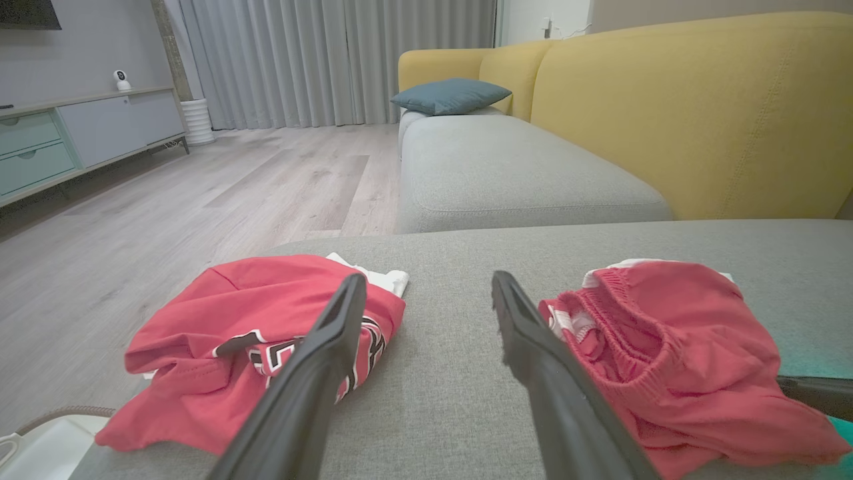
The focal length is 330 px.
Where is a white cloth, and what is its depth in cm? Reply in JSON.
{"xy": [398, 281], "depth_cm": 33.1}
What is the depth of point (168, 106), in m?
2.337
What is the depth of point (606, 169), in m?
0.764
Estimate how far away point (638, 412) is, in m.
0.171
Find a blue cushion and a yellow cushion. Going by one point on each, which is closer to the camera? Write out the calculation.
Blue cushion: pixel (454, 95), depth ≈ 159.7 cm
Yellow cushion: pixel (706, 101), depth ≈ 61.3 cm
Compare the depths: 61.3 < 159.7
Closer: yellow cushion
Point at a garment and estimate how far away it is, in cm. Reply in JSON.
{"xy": [217, 341], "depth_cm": 22.0}
